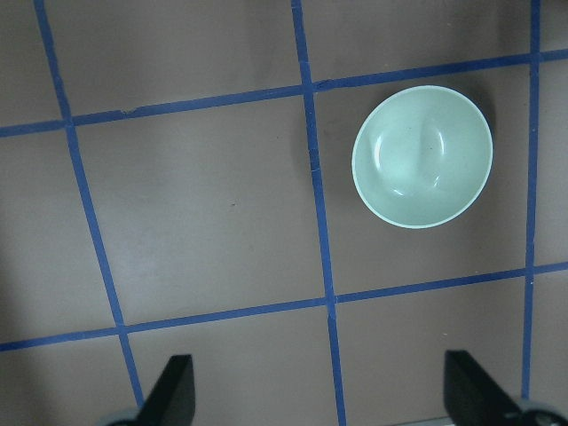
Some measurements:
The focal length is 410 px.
Prompt: The distance from the gripper fingertips to the green bowl seen at [422, 150] is what in cm?
Response: 33.2cm

